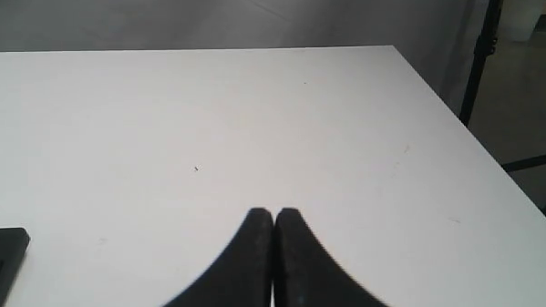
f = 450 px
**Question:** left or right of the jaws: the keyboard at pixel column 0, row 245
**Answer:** left

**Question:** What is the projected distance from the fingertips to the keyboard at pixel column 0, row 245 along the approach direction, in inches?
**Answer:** 6.3 in

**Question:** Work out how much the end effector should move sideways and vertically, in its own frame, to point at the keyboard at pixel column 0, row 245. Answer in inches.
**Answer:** 7.0 in left, 3.9 in down

